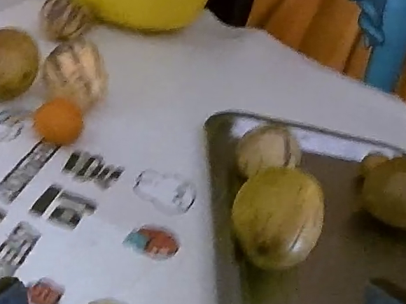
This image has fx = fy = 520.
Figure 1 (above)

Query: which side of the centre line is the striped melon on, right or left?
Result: left
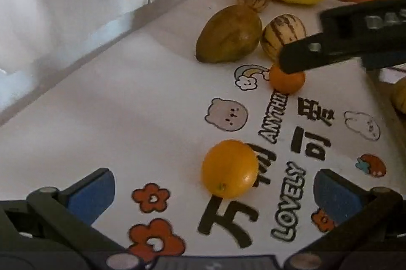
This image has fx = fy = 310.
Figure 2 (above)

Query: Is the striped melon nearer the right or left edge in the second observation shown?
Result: right
